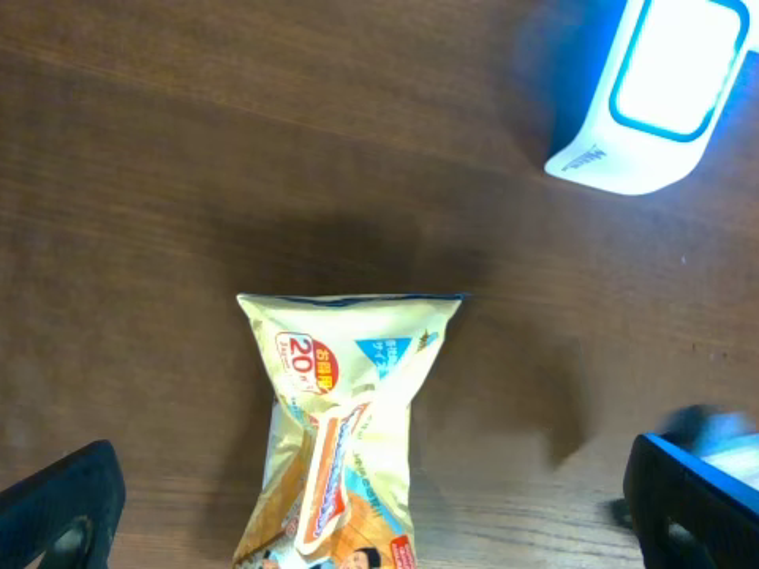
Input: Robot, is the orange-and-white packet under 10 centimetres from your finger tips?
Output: no
